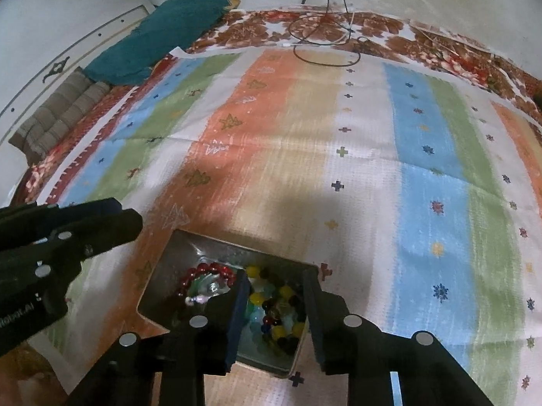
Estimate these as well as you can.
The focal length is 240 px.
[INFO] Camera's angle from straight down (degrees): 34 deg
